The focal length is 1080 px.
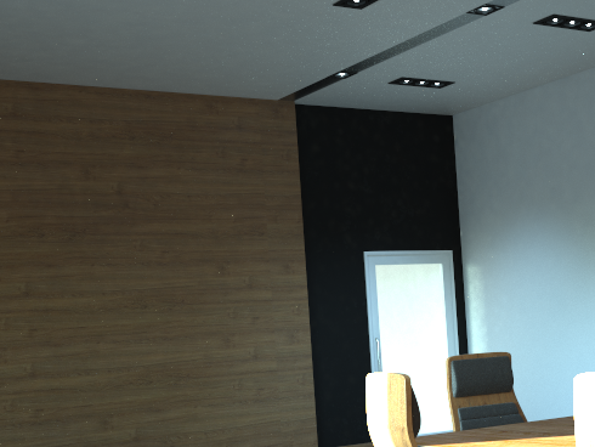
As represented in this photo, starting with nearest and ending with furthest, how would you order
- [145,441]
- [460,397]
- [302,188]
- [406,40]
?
[460,397], [406,40], [145,441], [302,188]

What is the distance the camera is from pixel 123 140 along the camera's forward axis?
1038 centimetres

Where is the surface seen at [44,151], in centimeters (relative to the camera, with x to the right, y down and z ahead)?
(-226, -63, 1000)

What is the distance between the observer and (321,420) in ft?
36.5

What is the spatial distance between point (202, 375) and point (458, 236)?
11.8 ft

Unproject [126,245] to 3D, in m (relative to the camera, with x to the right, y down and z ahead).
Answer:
(-1.59, 0.22, 10.26)

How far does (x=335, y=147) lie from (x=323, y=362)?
90.6 inches

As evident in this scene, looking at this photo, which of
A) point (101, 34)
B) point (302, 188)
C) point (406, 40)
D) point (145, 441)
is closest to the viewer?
point (101, 34)

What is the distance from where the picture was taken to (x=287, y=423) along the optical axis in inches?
426

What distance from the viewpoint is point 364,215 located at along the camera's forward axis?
1173 centimetres

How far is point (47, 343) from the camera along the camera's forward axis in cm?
977

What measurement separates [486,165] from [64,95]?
458 centimetres

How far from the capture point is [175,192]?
34.7ft

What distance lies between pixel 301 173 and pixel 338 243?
0.84m

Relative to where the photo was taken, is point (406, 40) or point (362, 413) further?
point (362, 413)

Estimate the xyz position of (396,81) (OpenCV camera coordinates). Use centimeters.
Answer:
(97, -137, 1069)

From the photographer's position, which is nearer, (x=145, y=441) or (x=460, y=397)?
(x=460, y=397)

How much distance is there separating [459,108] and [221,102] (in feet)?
9.26

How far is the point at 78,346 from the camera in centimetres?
990

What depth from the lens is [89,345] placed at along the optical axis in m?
9.95

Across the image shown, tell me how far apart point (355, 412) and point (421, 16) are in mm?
4560

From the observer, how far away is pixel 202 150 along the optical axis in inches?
424

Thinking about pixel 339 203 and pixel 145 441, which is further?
pixel 339 203
